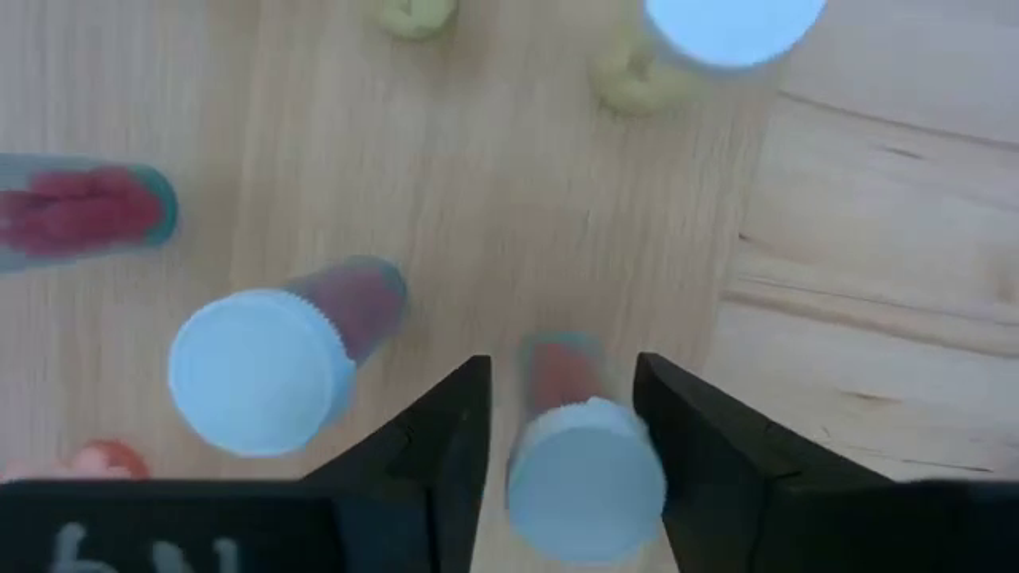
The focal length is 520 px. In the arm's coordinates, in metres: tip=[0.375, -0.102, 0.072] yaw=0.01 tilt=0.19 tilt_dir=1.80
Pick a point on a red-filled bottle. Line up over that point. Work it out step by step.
Red-filled bottle: at (581, 468)
Going straight down, the gripper lands at: (564, 376)
Offset right in the image ~ 0.001 m
Offset up in the image ~ -0.004 m
Image right, in the arm's axes = (cos(yaw), sin(yaw)) = (cos(0.01), sin(0.01)) = (1.000, 0.010)
Image up, in the arm's axes = (-sin(yaw), cos(yaw)) = (-0.010, 1.000)
Move = offset right * image right + offset up * image up = 0.001 * (1.000, 0.010) + (-0.004) * (-0.010, 1.000) = (0.001, -0.004) m
Target = tip + move = (0.375, -0.102) + (0.001, -0.004) = (0.376, -0.106) m
Length of the move = sqrt(0.001**2 + (-0.004)**2) = 0.004 m
Already lined up (within 0.02 m)? 0.004 < 0.02, so yes
